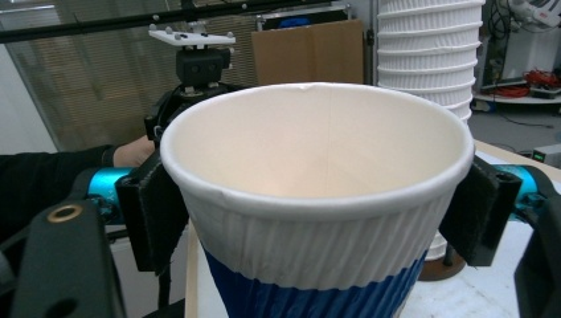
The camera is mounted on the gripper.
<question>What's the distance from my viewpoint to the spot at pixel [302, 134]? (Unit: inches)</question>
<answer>4.2 in</answer>
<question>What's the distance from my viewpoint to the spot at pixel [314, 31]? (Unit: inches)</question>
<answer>71.3 in</answer>
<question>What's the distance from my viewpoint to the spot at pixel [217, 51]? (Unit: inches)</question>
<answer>11.6 in</answer>
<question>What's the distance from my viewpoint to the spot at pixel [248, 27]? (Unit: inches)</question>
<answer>82.5 in</answer>
